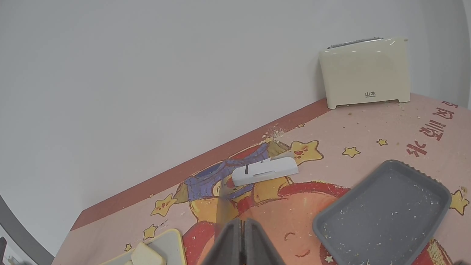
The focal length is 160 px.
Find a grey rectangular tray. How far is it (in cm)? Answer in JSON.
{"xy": [380, 226], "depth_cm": 11.6}
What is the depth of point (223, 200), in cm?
25.7
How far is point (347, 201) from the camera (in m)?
0.159
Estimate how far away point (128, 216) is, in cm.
30.6
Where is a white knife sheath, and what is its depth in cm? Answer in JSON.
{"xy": [265, 170], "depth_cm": 26.1}
